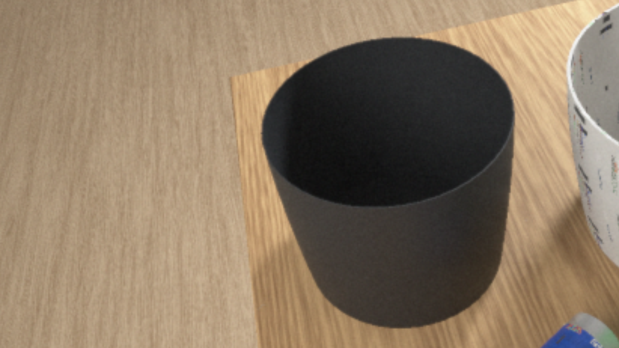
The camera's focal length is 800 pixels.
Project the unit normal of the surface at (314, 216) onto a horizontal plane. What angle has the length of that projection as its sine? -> 88 deg
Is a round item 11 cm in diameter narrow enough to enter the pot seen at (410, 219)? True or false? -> true
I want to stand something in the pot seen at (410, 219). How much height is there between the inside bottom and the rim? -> 17 cm
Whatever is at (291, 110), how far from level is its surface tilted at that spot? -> 88 deg
